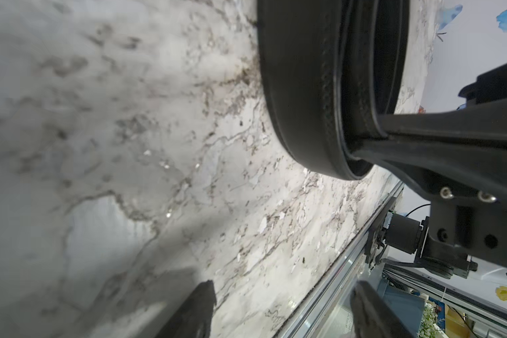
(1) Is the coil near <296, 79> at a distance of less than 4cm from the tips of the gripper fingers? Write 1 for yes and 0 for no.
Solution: 0
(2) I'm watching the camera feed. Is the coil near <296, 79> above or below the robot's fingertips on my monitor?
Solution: above
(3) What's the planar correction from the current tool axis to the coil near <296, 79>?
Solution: right: 0.7cm and up: 7.5cm
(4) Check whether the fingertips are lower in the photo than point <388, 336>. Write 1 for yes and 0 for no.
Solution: 0
